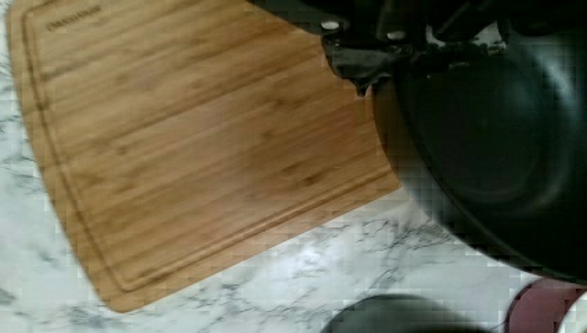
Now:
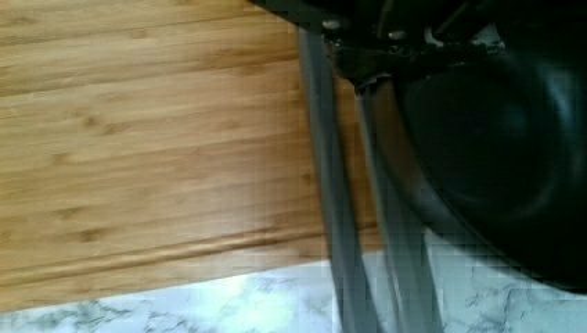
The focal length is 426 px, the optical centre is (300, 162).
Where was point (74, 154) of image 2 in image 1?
[276, 128]
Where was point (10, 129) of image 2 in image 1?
[222, 123]
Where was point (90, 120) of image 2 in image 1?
[278, 100]
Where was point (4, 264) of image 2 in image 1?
[257, 217]
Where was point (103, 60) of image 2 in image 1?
[269, 54]
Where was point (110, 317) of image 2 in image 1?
[337, 234]
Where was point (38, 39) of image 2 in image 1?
[214, 51]
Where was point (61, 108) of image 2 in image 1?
[253, 98]
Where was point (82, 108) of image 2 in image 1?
[268, 94]
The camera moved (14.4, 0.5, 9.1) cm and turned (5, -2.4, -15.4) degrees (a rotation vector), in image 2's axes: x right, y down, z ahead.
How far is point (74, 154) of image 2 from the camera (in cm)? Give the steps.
In image 1: (276, 128)
Lens distortion: small
Corrected for the turn = (276, 128) rotated by (-5, 2.4, 15.4) degrees = (299, 162)
Shift in x = 299 − 74 = 225 px
Pixels from centre = 299 − 300 = -1 px
Depth = (focal length × move right − pixels from centre × move ahead) ÷ shift = (426 × 14.4 − (-1) × 9.1) ÷ 225 = (6134.4 − (-9.1)) ÷ 225 = 6143.5 ÷ 225 = 27.3 cm
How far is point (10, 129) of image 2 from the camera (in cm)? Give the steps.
In image 1: (222, 123)
Lens distortion: small
Corrected for the turn = (222, 123) rotated by (-5, 2.4, 15.4) degrees = (249, 143)
Shift in x = 249 − 10 = 239 px
Pixels from centre = 249 − 300 = -51 px
Depth = (focal length × move right − pixels from centre × move ahead) ÷ shift = (426 × 14.4 − (-51) × 9.1) ÷ 239 = (6134.4 − (-464.1)) ÷ 239 = 6598.5 ÷ 239 = 27.6 cm
